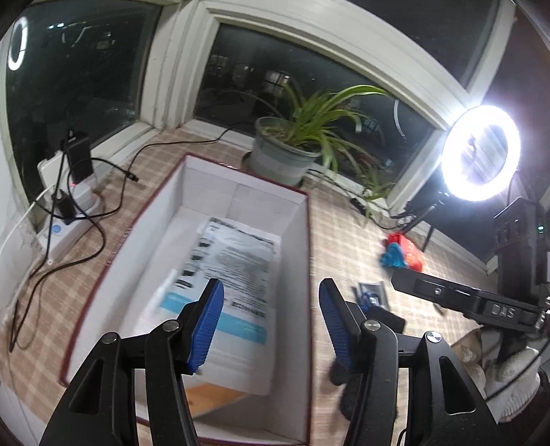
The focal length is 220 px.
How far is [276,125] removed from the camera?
1.550 ft

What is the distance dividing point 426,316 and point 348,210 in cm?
32.6

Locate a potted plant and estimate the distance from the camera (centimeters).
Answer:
(286, 153), 39.1 centimeters

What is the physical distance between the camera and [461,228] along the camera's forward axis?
665 mm

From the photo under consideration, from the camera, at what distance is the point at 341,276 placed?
0.37m

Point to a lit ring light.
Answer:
[481, 153]

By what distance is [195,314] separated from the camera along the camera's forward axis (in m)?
0.08

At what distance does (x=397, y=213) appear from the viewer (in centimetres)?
60.8

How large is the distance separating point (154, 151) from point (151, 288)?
324 mm

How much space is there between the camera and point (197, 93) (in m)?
0.49

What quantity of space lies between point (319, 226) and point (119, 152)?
45.3cm

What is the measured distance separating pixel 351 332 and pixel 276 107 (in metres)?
0.55

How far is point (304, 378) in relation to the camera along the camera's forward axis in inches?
5.63

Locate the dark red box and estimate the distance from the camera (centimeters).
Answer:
(304,260), 23.9 centimeters

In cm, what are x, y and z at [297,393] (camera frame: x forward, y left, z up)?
(14.0, -1.9, -13.9)

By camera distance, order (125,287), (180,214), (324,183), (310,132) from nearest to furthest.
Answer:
(125,287), (180,214), (310,132), (324,183)

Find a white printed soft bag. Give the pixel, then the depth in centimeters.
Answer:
(233, 292), 21.5 centimeters

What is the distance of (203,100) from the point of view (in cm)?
50.3

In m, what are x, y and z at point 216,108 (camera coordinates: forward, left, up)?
(0.518, 0.155, 0.309)

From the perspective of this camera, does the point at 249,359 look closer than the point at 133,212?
Yes

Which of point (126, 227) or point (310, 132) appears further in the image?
point (310, 132)
